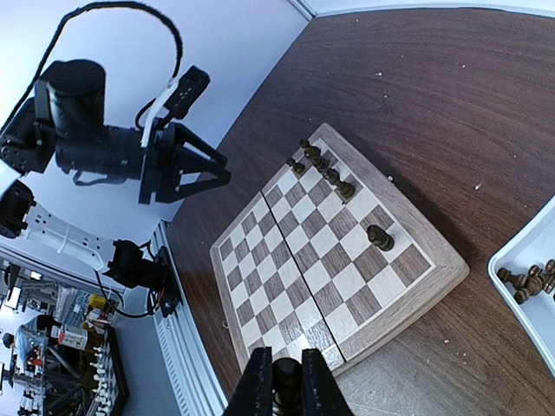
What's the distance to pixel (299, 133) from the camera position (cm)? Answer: 49.6 cm, roughly.
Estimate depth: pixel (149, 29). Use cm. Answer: It's 56.1 cm away.
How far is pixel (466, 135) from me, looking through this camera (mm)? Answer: About 277 mm from the camera.
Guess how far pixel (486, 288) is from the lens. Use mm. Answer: I'd estimate 210 mm.
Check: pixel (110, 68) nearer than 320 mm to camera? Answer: No.
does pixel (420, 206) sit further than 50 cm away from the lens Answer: No.
